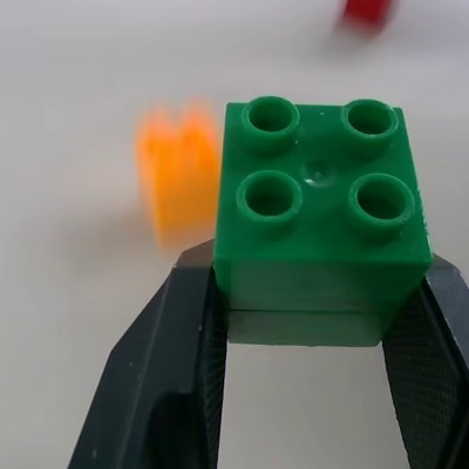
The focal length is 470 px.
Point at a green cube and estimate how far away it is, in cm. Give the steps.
Position in the image: (321, 245)
Edge pixels: (218, 218), (424, 223)
Size in the image = sqrt((424 - 218)**2 + (223 - 218)**2) = 206 px
True size ~ 3.2 cm
Distance = focal length * true size / size in the image = 470 * 3.2 / 206 = 7.3 cm
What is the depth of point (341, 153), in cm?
8.0
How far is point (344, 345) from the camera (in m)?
0.093
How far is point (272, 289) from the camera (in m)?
0.077
